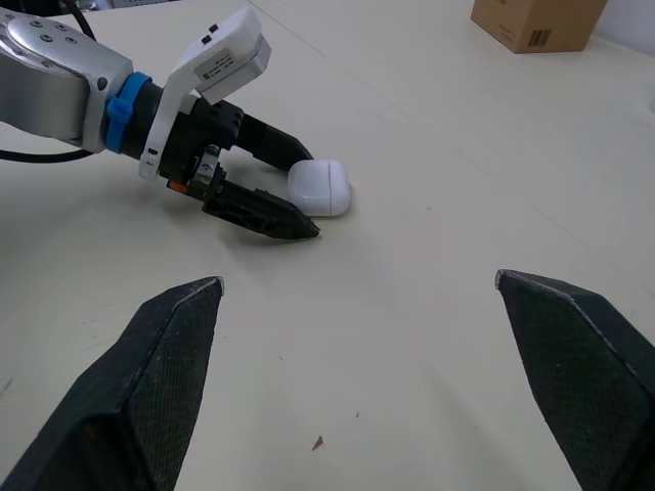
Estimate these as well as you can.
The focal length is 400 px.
I'm wondering whether the case is less wide than 2 cm. Write 1 for yes and 0 for no. 0
